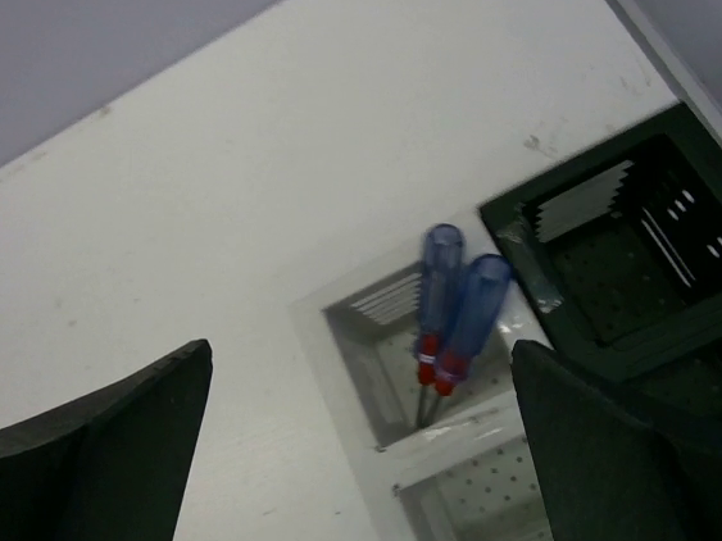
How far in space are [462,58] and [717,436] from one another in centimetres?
39.6

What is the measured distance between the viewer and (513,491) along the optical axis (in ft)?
0.993

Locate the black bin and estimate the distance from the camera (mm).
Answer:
[629,260], 314 mm

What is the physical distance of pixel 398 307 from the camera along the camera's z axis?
0.965 feet

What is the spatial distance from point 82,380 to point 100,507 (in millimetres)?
409

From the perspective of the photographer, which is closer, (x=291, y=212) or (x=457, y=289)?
(x=457, y=289)

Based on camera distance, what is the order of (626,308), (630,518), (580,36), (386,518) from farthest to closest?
(580,36)
(626,308)
(386,518)
(630,518)

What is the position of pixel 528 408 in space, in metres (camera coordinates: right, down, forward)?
(0.045, 0.037, 0.134)

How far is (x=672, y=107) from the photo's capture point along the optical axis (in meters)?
0.233

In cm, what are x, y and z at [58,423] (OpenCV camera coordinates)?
(-5.3, 2.7, 8.7)

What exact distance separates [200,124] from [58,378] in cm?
26.5

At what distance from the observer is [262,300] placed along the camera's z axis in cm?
41.1

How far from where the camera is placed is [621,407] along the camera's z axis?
0.092 meters

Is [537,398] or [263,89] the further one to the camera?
[263,89]

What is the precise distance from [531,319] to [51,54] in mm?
474

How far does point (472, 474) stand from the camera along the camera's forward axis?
0.310 m

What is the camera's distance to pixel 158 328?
0.433 meters

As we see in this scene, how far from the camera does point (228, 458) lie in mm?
385

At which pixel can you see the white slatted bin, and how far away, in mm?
(334,318), 265 mm
